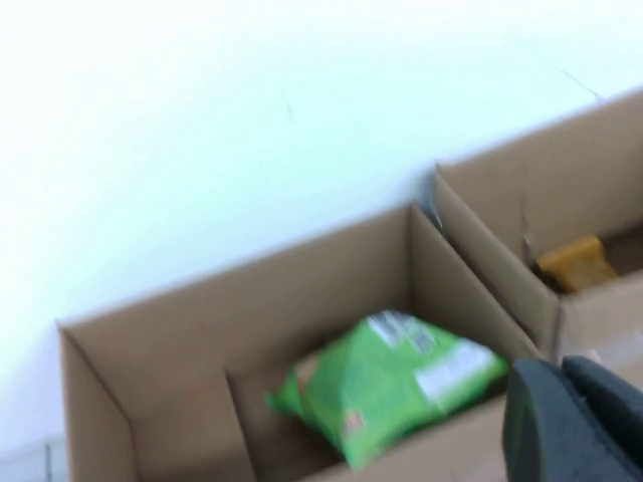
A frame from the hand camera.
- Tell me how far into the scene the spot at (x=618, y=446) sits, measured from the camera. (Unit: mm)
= 89
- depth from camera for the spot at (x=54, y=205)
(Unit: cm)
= 41.3
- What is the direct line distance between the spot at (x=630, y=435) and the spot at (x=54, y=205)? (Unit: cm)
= 39.7
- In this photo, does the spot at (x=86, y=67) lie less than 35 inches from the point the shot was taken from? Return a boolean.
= true
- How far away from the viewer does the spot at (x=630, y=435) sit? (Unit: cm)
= 8.9
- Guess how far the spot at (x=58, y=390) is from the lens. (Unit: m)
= 0.529
